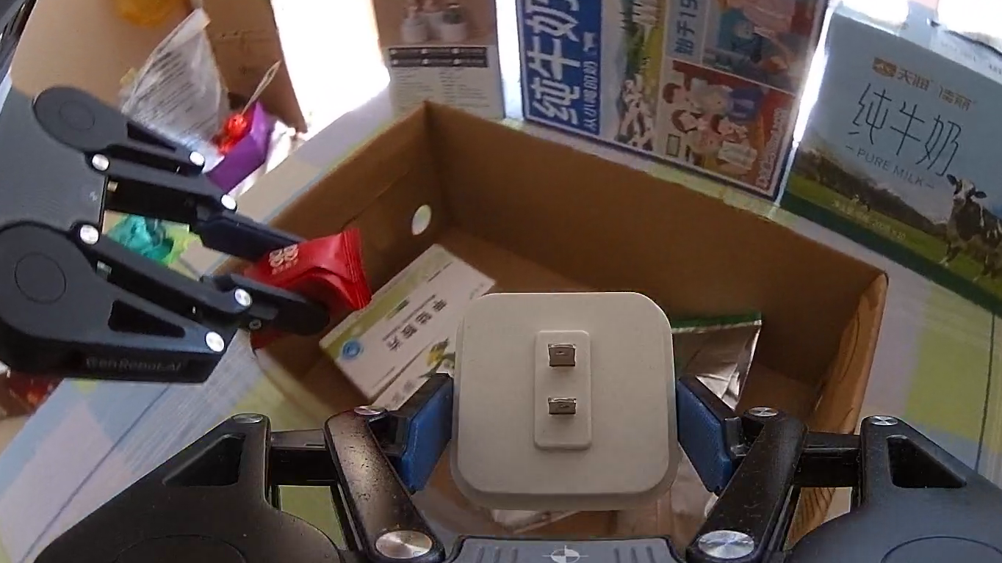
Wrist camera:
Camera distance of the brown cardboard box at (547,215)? Around 38.8 cm.
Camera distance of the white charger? Around 12.2 cm.
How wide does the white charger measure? Around 5.2 cm.
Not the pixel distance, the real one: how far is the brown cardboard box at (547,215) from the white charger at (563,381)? Around 27.1 cm.
